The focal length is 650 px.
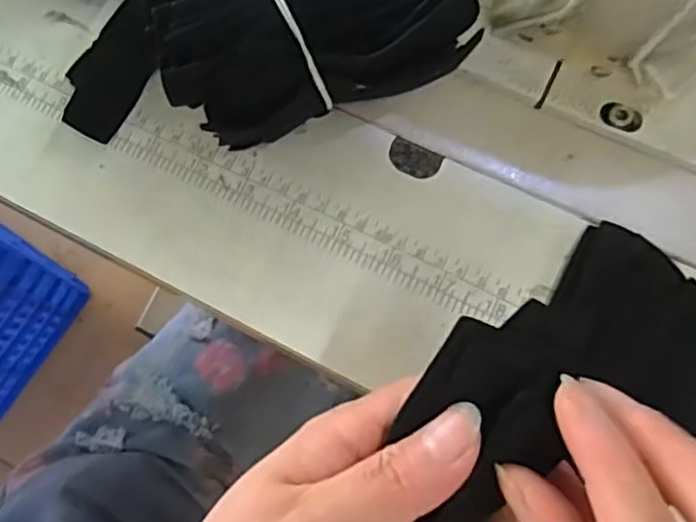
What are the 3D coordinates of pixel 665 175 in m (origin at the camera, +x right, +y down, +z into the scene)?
(0.142, -0.040, 0.316)

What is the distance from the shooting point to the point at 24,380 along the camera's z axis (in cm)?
99.6

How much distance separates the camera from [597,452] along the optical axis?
188mm

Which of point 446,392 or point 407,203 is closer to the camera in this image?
point 446,392

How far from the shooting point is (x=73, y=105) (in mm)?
300

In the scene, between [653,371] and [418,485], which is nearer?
[418,485]

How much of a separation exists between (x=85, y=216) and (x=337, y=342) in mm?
132

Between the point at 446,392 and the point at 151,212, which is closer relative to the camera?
the point at 446,392

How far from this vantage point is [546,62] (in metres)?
0.31

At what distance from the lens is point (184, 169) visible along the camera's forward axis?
311 mm

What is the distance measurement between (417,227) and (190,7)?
0.466 ft

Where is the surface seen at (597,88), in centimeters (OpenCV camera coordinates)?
(11.2, -8.0, 31.0)

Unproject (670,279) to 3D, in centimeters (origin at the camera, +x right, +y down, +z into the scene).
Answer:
(13.6, 0.6, 30.5)

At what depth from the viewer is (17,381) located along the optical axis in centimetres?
98.1

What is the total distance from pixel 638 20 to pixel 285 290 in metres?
0.18

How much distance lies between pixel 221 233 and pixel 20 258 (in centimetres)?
57.5

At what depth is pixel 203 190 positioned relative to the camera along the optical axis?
12.15 inches

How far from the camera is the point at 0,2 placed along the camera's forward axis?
323 mm

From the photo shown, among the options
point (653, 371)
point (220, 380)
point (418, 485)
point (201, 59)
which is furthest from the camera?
point (220, 380)

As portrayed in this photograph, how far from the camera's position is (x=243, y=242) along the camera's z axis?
30.6 centimetres

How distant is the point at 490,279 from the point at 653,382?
7.4cm

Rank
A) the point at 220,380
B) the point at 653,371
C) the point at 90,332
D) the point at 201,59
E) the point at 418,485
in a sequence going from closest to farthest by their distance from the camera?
the point at 418,485 < the point at 201,59 < the point at 653,371 < the point at 220,380 < the point at 90,332

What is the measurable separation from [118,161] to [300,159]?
0.09 meters
